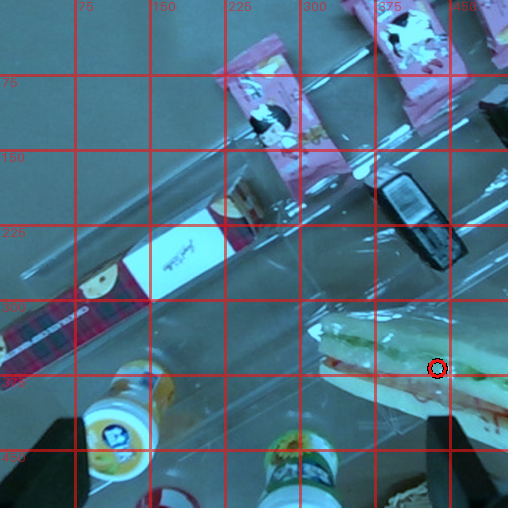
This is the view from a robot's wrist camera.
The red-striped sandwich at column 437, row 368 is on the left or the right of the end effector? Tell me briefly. right
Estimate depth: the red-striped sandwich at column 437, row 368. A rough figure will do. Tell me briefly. It's 13 inches away.
